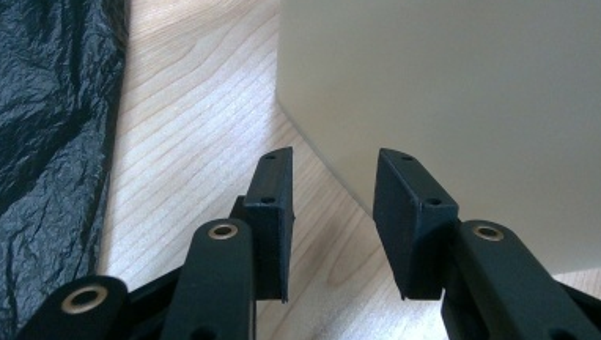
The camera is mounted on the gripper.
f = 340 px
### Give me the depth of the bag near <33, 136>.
13.5 cm

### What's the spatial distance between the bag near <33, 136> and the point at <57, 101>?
1.8 cm

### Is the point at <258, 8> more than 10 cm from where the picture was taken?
yes

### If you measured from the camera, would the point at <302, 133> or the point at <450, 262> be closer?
the point at <450, 262>

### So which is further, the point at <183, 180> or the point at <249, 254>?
the point at <183, 180>

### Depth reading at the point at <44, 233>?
12.3 cm

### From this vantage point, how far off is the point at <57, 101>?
14.3 cm

